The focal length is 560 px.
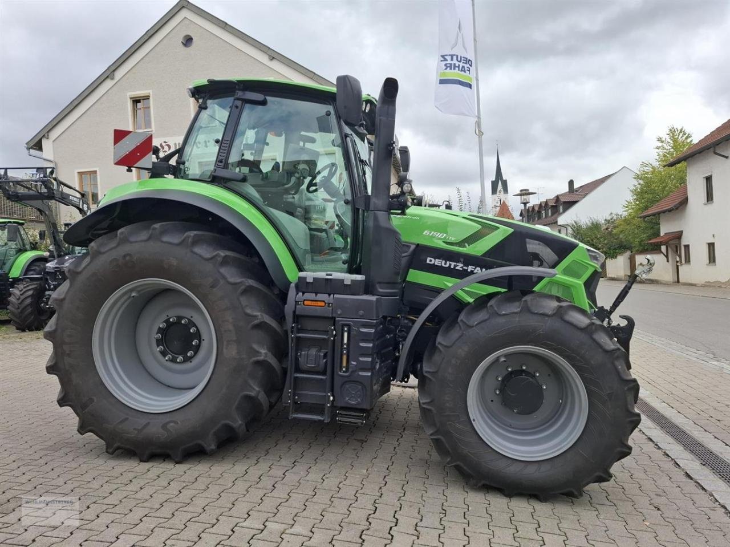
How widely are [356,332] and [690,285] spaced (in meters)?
28.1

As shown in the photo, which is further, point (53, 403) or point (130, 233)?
point (53, 403)

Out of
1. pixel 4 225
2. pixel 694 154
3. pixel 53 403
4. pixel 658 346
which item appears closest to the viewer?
pixel 53 403

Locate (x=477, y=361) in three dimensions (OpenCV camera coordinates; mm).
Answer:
(660, 517, 3270)

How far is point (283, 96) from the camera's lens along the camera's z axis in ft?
13.0

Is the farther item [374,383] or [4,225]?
[4,225]

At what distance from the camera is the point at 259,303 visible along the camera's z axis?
352cm

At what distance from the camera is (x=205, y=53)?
21.6 metres

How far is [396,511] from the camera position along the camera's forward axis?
3.02 meters

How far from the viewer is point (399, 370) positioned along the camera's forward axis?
3.62 m

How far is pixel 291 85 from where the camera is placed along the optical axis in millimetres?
3900

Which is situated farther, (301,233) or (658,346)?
(658,346)

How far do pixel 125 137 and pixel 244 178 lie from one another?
82 centimetres

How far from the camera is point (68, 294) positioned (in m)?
3.71

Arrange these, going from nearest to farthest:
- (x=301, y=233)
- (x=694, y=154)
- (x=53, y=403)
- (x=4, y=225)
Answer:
(x=301, y=233) < (x=53, y=403) < (x=4, y=225) < (x=694, y=154)

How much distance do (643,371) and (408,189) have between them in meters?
5.35

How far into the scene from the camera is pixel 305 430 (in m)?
4.41

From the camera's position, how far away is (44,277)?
36.3ft

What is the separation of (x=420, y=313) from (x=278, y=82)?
1923 millimetres

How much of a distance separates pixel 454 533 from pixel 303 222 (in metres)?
2.21

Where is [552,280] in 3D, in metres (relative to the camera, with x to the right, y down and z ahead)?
(1.26, 0.05, 3.73)

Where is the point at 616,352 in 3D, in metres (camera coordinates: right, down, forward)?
(1.42, 0.45, 3.14)

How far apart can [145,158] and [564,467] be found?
3.27 m
